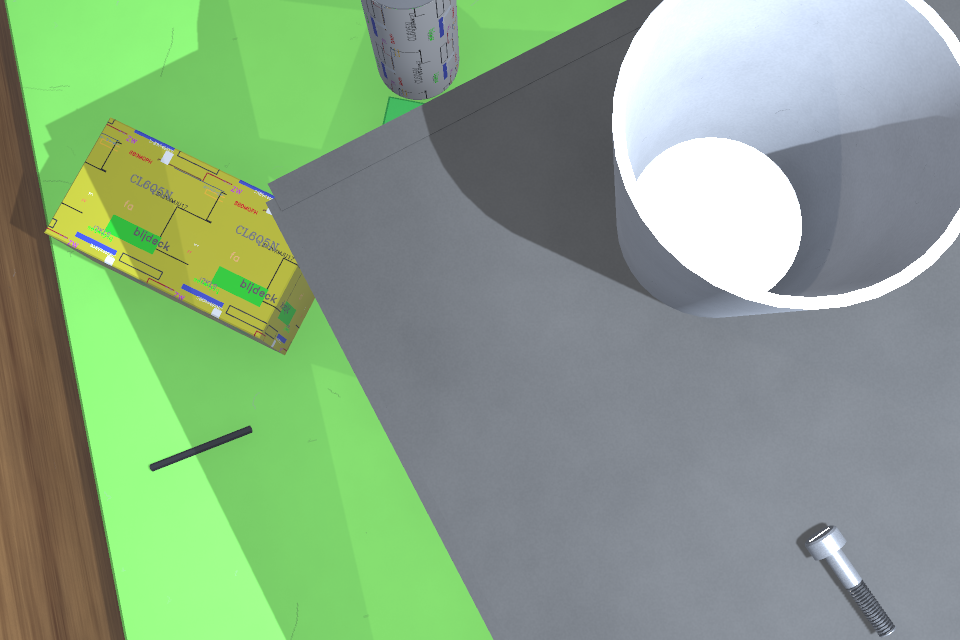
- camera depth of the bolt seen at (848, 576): 31.0 centimetres.
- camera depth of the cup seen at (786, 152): 32.8 centimetres.
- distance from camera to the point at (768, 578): 31.9 centimetres.
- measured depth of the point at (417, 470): 32.4 centimetres.
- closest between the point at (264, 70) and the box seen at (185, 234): The box seen at (185, 234).
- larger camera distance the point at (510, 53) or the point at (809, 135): The point at (510, 53).
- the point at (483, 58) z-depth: 65.7 centimetres.
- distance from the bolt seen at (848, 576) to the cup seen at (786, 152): 13.5 centimetres.
